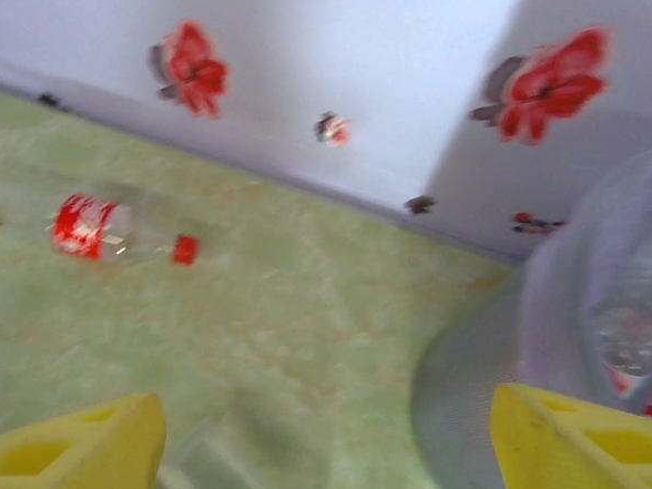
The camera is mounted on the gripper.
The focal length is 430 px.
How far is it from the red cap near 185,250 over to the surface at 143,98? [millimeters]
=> about 199 mm
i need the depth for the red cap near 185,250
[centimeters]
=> about 42.7 cm
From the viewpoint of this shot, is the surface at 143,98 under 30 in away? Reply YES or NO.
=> YES
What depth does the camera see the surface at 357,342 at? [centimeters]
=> about 46.0 cm
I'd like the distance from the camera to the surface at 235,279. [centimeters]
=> about 46.6 cm
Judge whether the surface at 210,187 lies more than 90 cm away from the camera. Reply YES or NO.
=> NO
